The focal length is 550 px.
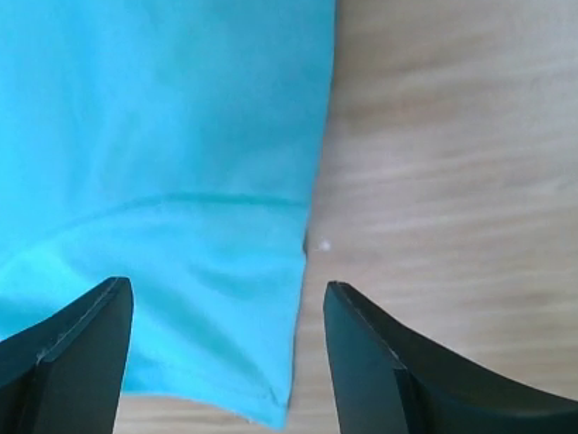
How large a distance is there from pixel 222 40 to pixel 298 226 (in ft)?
0.24

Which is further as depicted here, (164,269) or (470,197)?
(164,269)

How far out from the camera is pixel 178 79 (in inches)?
7.65

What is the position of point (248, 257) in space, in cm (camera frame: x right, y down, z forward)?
(-1.7, 1.6, 22.5)

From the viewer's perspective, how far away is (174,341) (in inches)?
10.08

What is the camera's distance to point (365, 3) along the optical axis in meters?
0.17

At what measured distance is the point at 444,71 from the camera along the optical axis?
179 millimetres

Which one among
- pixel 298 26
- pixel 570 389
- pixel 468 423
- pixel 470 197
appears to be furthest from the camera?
pixel 570 389

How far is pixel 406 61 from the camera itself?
18.0cm

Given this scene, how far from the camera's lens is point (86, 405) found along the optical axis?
0.10 m

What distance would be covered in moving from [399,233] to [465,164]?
0.04 meters

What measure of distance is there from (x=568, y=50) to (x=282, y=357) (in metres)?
0.16

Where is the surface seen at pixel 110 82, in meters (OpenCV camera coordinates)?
(-0.066, -0.050, 0.199)

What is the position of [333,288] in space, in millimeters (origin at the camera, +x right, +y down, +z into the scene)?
(11, 18, 142)

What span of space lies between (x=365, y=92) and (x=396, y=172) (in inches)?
1.22

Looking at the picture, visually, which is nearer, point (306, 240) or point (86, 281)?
point (306, 240)

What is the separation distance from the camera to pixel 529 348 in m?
0.23

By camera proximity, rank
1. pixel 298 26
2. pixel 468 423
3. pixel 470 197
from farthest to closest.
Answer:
pixel 470 197
pixel 298 26
pixel 468 423

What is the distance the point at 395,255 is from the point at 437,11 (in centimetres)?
8.8

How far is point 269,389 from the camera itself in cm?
26.0

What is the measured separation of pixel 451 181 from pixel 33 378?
0.511 ft

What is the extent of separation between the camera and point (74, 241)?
9.36 inches

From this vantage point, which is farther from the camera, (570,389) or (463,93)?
(570,389)
